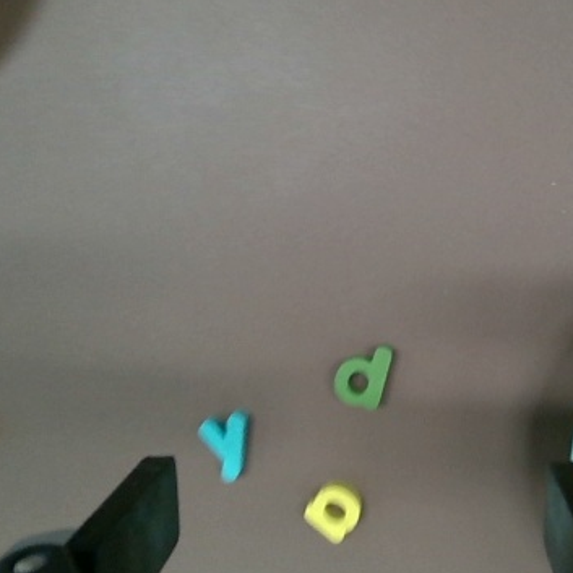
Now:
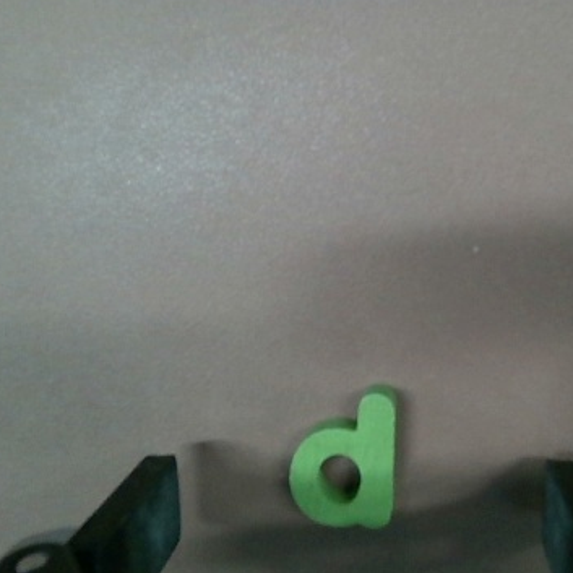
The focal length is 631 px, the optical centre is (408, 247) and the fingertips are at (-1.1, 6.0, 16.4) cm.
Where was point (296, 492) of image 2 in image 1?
[335, 384]
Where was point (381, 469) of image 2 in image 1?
[378, 383]
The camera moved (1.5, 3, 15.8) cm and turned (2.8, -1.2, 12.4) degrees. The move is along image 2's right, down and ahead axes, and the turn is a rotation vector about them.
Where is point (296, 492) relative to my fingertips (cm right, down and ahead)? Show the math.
Same point in image 1: (335, 384)
Lens distortion: small
With the camera's turn undone = (335, 384) rotated by (-2.8, 1.2, -12.4) degrees = (382, 427)
Shift in x = 382 - 296 = 86 px
Pixels from centre = 382 - 408 = -26 px
Depth = (focal length · move right - pixels from centre · move ahead) / shift = (631 · 1.5 - (-26) · 15.8) / 86 = (946.5 - (-410.8)) / 86 = 1357.3 / 86 = 15.8 cm
Right of the camera = (x - centre x) · depth / focal length = (296 - 408) · 15.8 / 631 = -2.8 cm
Down from the camera = (y - centre y) · depth / focal length = (492 - 247) · 15.8 / 631 = 6.1 cm
From the fingertips = (right, down, depth) - fingertips = (-2.8, 6.1, 15.8) - (-1.1, 6.0, 16.4) = (-1.7, 0.1, -0.6) cm
Between the fingers? yes
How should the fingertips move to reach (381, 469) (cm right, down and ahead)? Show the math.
Same point in image 1: (378, 383)
Lens distortion: small
With the camera's turn undone = (378, 383) rotated by (-2.8, 1.2, -12.4) degrees = (424, 417)
Shift in y = 417 - 469 = -52 px
Pixels from centre = 417 - 247 = 170 px
Depth = (focal length · move down - pixels from centre · move ahead) / shift = (631 · 3 - 170 · 15.8) / (-52) = (1893 - 2686) / (-52) = -793 / (-52) = 15.2 cm
Right of the camera = (x - centre x) · depth / focal length = (381 - 408) · 15.2 / 631 = -0.7 cm
Down from the camera = (y - centre y) · depth / focal length = (469 - 247) · 15.2 / 631 = 5.3 cm
From the fingertips = (right, down, depth) - fingertips = (-0.7, 5.3, 15.2) - (-1.1, 6.0, 16.4) = (0.4, -0.7, -1.2) cm
Between the fingers? yes
